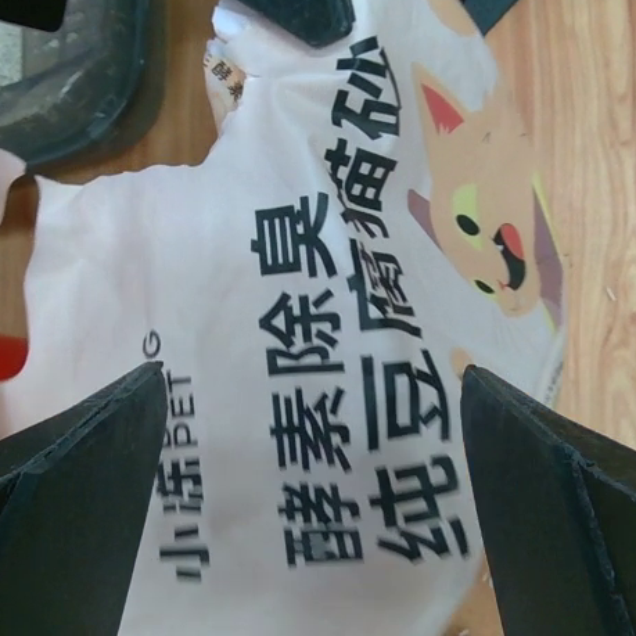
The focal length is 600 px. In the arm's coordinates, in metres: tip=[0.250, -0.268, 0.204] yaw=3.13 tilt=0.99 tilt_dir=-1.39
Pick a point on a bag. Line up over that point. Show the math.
Bag: at (326, 268)
Where the gripper would land: (328, 377)
Gap right in the picture ≈ 0.000 m
Gap up in the picture ≈ 0.029 m
Picture right, in the arm's axes = (cos(yaw), sin(yaw)) = (cos(3.13), sin(3.13)) = (-1.000, 0.012)
Picture up, in the arm's axes = (-sin(yaw), cos(yaw)) = (-0.012, -1.000)
Move = gap right · picture right + gap up · picture up = 0.000 · (-1.000, 0.012) + 0.029 · (-0.012, -1.000) = (0.000, -0.029) m
New position = tip + move = (0.250, -0.268) + (0.000, -0.029) = (0.250, -0.297) m
Distance to move = √(0.000² + (-0.029)²) = 0.029 m
Already lined up (within 0.02 m)? 0.029 ≥ 0.02, so no
